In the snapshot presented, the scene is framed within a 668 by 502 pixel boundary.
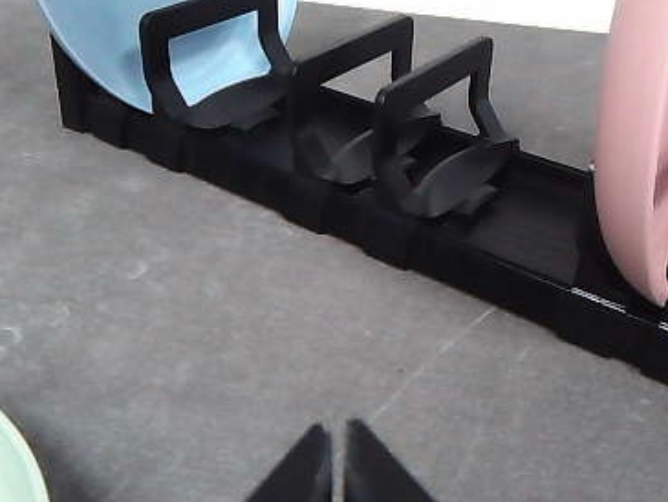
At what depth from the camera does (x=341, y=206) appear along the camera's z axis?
1.279 feet

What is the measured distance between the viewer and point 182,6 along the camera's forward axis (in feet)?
1.441

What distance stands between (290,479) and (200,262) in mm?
279

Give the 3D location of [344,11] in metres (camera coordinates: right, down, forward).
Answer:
(0.009, -0.202, 0.702)

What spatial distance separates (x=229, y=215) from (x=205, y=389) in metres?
0.127

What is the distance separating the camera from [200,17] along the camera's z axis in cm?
45.3

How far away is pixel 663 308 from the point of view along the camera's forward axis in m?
0.321

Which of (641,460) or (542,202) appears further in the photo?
(542,202)

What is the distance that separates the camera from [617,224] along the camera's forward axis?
0.931 ft

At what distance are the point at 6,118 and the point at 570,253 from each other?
1.087 ft

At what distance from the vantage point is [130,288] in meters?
0.357

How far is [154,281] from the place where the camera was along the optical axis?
1.188 ft

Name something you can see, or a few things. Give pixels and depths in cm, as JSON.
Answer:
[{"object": "rack", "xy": [465, 207], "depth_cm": 41.2}]

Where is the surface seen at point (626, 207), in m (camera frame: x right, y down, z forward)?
(0.097, -0.014, 0.275)

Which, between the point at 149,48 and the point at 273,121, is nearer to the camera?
the point at 149,48

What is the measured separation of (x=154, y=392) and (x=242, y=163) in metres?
0.152

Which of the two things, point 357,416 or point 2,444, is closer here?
point 2,444

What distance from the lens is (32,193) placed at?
42.0 centimetres
